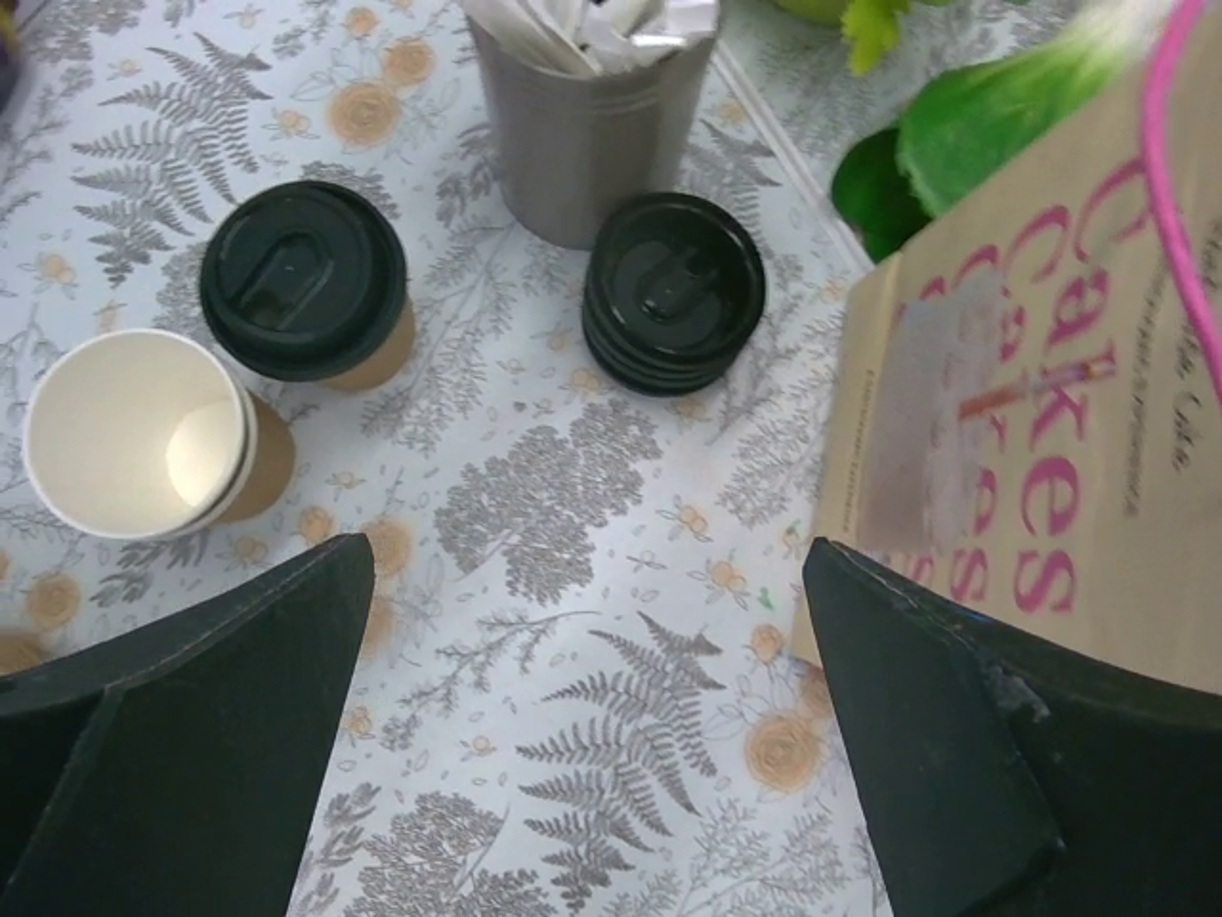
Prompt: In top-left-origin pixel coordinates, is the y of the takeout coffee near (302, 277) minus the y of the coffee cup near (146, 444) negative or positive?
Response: negative

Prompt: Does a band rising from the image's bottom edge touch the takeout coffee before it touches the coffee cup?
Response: no

